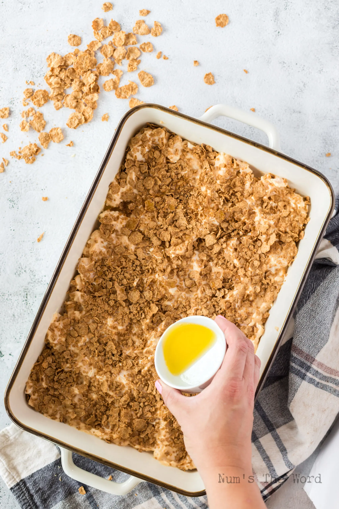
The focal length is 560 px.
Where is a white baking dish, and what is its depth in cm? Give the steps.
Position in the image: (75, 251)
Opposite edges: (66, 471), (258, 119)
Size in pixels = sqrt((258 - 66)**2 + (471 - 119)**2) = 401 px
Actual size ~ 41.6 cm
Distance from the camera = focal length * actual size / size in pixels = 560 * 41.6 / 401 = 58.1 cm
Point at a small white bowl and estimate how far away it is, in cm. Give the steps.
Position in the image: (200, 367)
Opposite edges: (171, 386), (219, 327)
Size in pixels = sqrt((219 - 171)**2 + (386 - 327)**2) = 76 px
Actual size ~ 7.1 cm
Distance from the camera = focal length * actual size / size in pixels = 560 * 7.1 / 76 = 52.3 cm
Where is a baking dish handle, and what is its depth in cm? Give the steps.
Position in the image: (244, 119)
Opposite edges: (209, 108), (279, 136)
Size in pixels = sqrt((279 - 209)**2 + (136 - 108)**2) = 75 px
Actual size ~ 7.8 cm
Distance from the camera = focal length * actual size / size in pixels = 560 * 7.8 / 75 = 58.2 cm
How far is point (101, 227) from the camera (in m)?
0.59
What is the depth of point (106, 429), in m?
0.59
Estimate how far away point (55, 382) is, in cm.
58.2
